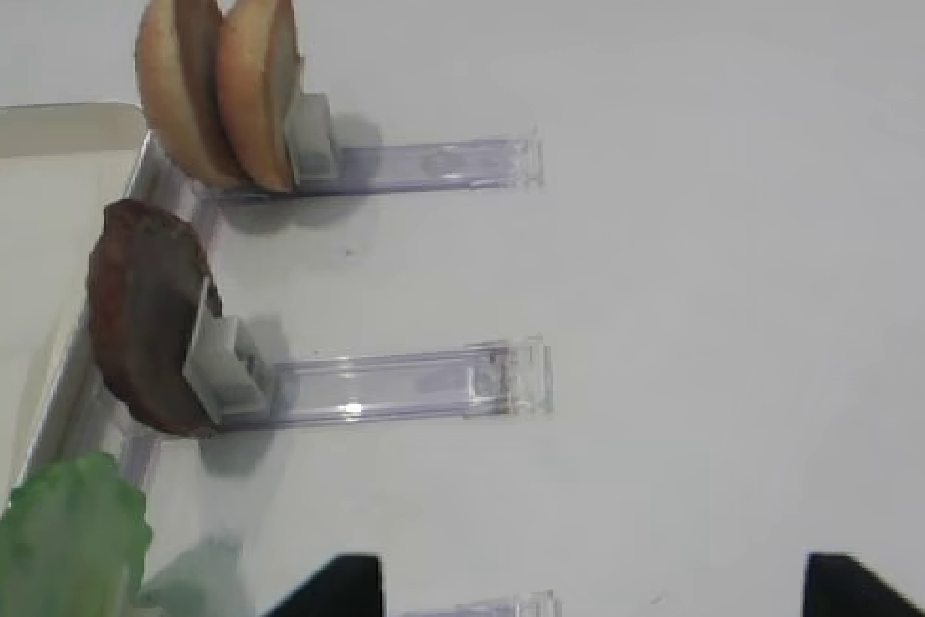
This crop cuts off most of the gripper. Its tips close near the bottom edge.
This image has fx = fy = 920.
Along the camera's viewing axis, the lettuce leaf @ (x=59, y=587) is 27.0 cm out.
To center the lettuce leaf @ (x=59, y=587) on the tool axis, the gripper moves 15.3 cm left and 7.6 cm down.
